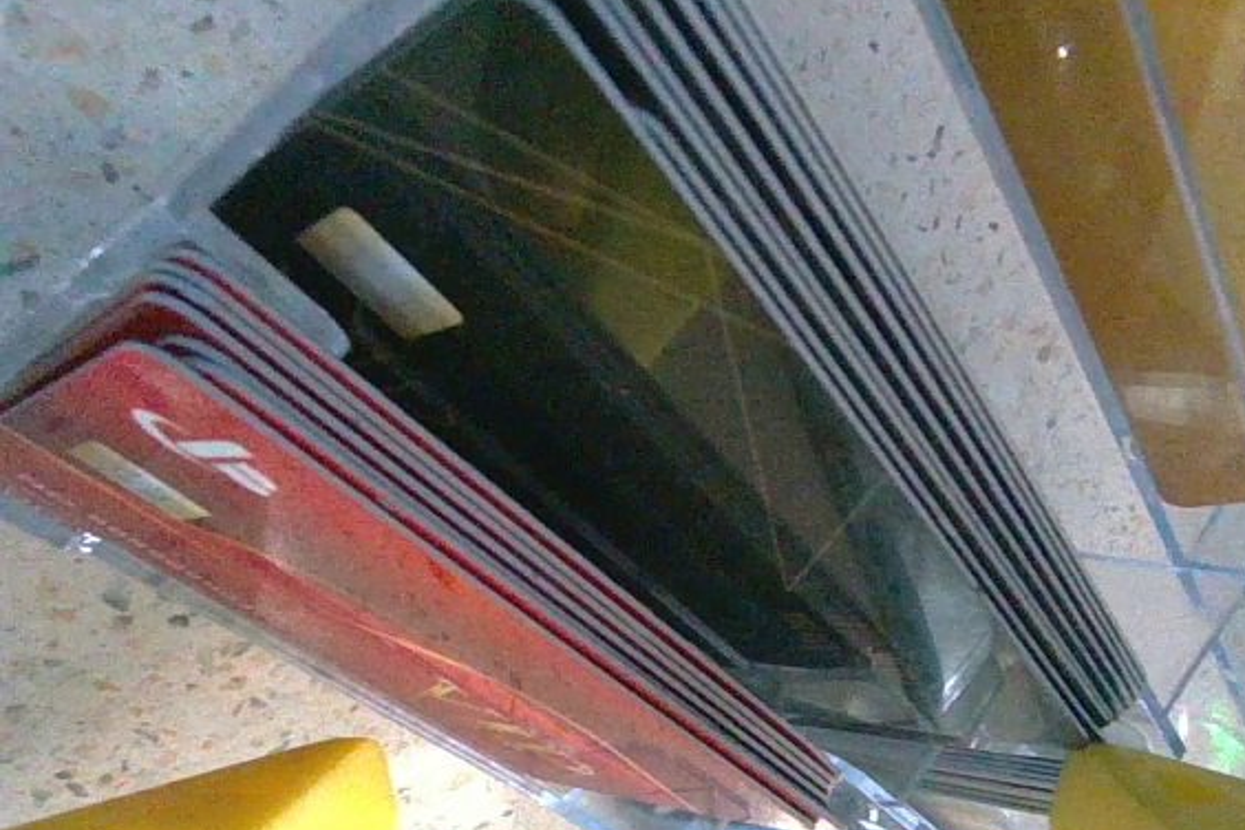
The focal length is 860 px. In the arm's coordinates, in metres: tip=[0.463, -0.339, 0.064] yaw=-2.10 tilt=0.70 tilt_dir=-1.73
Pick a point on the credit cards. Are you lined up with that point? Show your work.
Credit cards: at (663, 449)
Going straight down, the gripper lands at: (717, 784)
Offset right in the image ≈ -0.013 m
Offset up in the image ≈ 0.041 m
Image right, in the arm's axes = (cos(yaw), sin(yaw)) = (cos(-2.10), sin(-2.10)) = (-0.505, -0.863)
Image up, in the arm's axes = (-sin(yaw), cos(yaw)) = (0.863, -0.505)
Move = offset right · image right + offset up · image up = -0.013 · (-0.505, -0.863) + 0.041 · (0.863, -0.505) = (0.042, -0.009) m
Goal = tip + move = (0.463, -0.339) + (0.042, -0.009) = (0.505, -0.348) m
Distance to move = √(0.042² + (-0.009)²) = 0.043 m
Lined up (within 0.02 m)? 0.043 ≥ 0.02, so no
